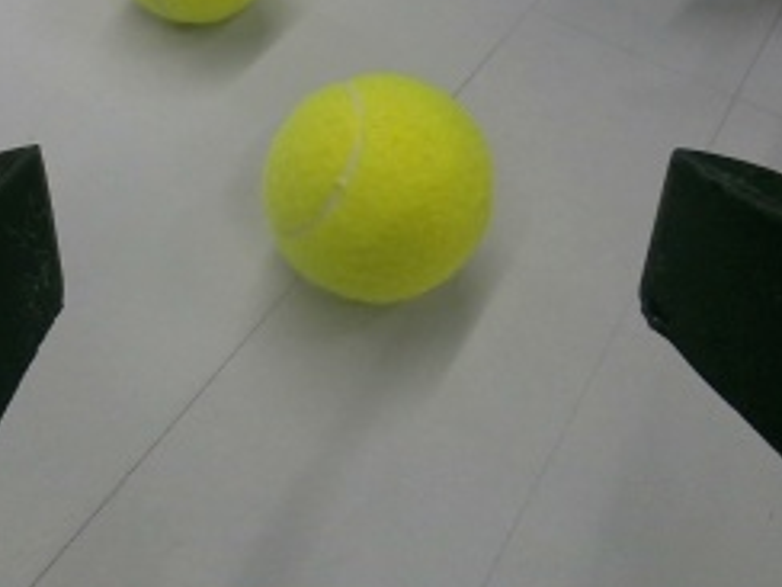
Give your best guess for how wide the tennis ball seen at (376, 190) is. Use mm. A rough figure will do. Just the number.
63
